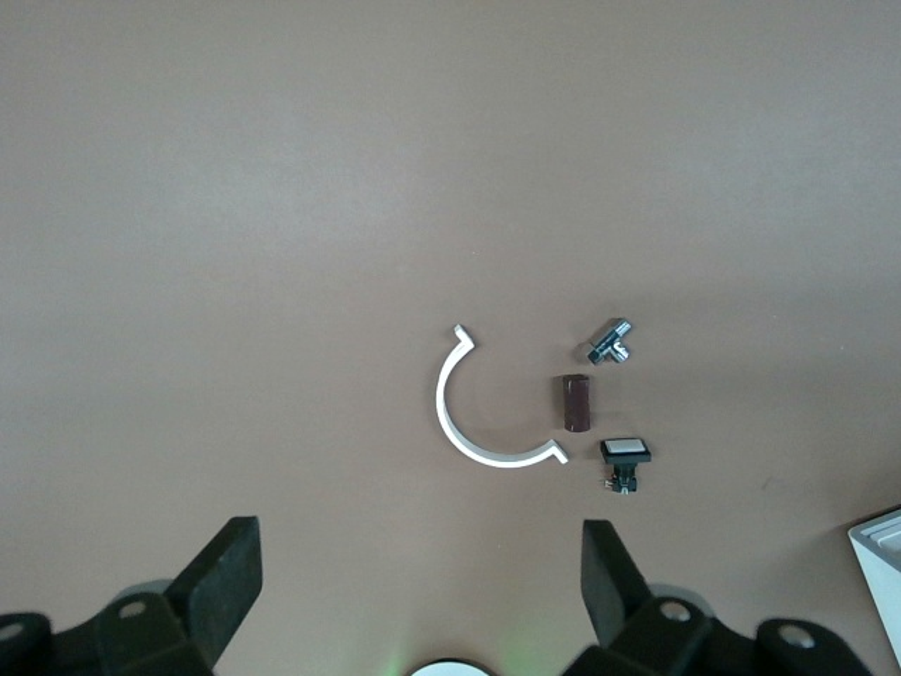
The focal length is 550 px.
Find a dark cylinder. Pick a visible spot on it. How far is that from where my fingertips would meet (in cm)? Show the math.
Where the fingertips would meet: pixel (420, 550), depth: about 16.4 cm
Dark cylinder: pixel (577, 409), depth: about 60.8 cm
Forward = object depth - fingertip depth = 60.8 - 16.4 = 44.4 cm
Right of the fingertips: about 14.7 cm
Down from the fingertips: about 1.0 cm
Total distance = sqrt(forward^2 + right^2 + down^2) = sqrt(44.4^2 + 14.7^2 + 1.0^2) = 46.8 cm
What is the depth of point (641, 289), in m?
0.61
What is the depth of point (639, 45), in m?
0.56
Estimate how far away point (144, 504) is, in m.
0.69
